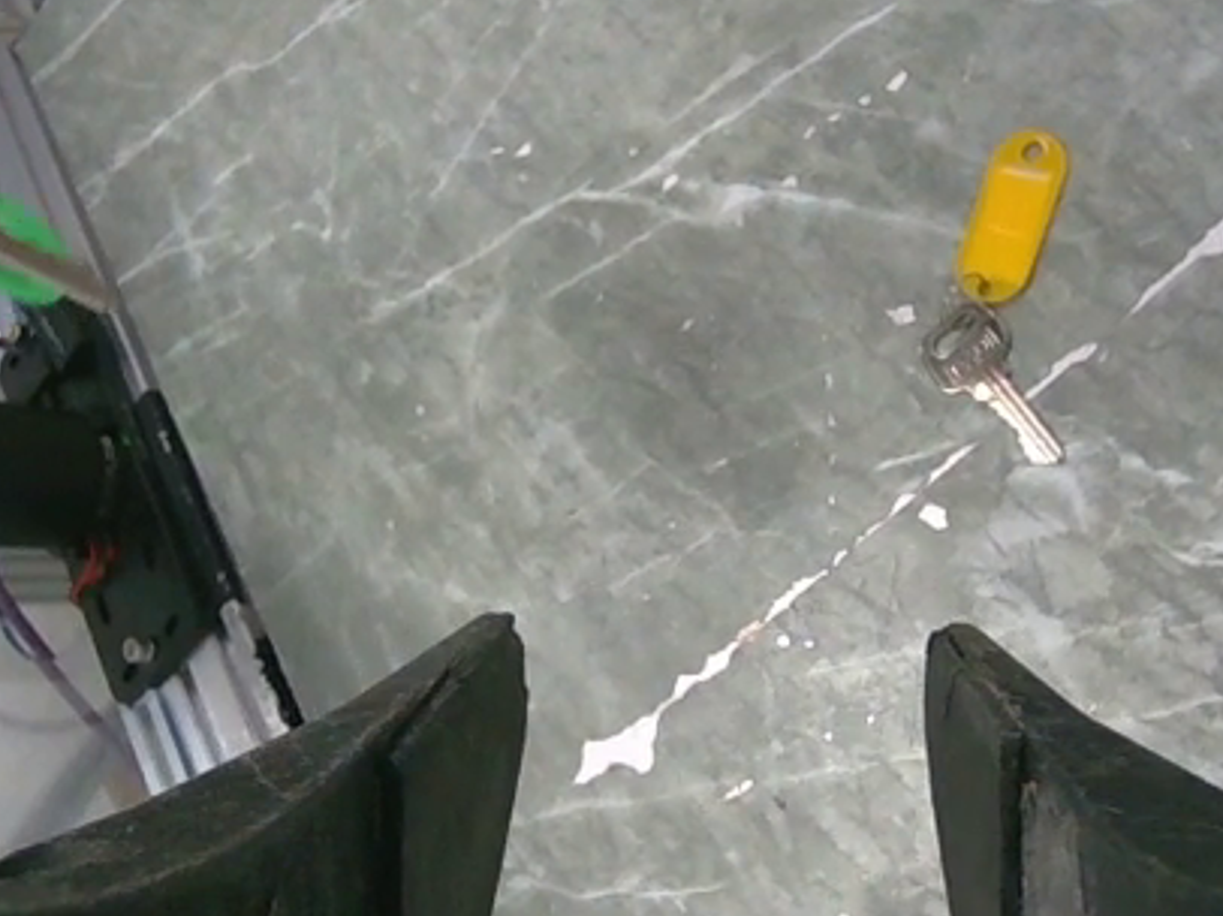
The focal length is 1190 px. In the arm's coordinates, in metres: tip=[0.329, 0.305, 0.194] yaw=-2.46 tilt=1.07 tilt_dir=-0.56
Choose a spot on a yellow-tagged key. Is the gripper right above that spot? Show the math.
Yellow-tagged key: at (1004, 236)
Where the gripper would land: (1120, 626)
Offset right in the image ~ -0.027 m
Offset up in the image ~ 0.107 m
Image right, in the arm's axes = (cos(yaw), sin(yaw)) = (cos(-2.46), sin(-2.46)) = (-0.777, -0.630)
Image up, in the arm's axes = (-sin(yaw), cos(yaw)) = (0.630, -0.777)
Move = offset right * image right + offset up * image up = -0.027 * (-0.777, -0.630) + 0.107 * (0.630, -0.777) = (0.088, -0.066) m
Goal = tip + move = (0.329, 0.305) + (0.088, -0.066) = (0.417, 0.239) m
Length of the move = sqrt(0.088**2 + (-0.066)**2) = 0.110 m
Lined up (within 0.02 m)? 0.110 >= 0.02, so no
